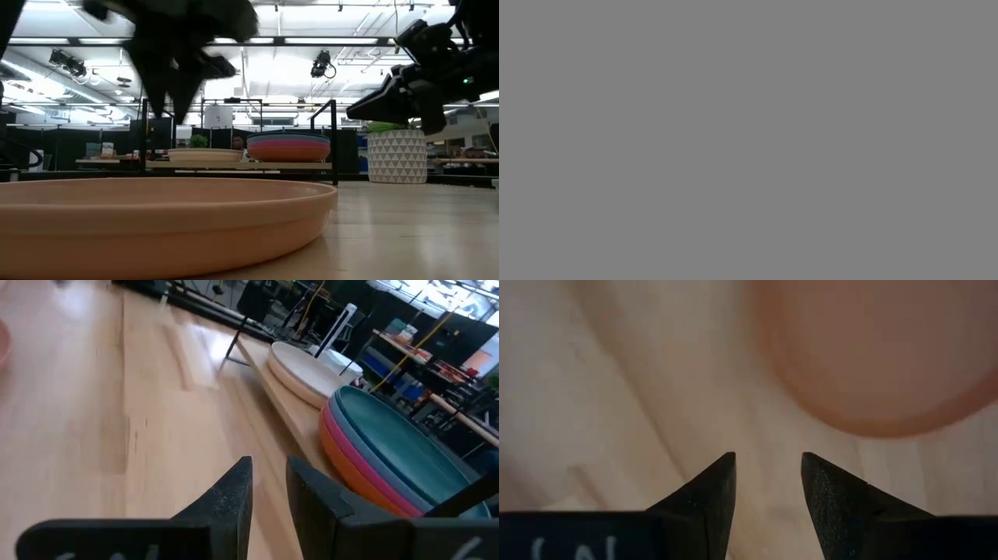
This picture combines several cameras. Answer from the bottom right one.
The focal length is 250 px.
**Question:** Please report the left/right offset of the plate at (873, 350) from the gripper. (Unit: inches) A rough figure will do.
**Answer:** right: 3 inches

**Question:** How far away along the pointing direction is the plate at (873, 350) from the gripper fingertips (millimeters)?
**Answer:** 75 millimeters

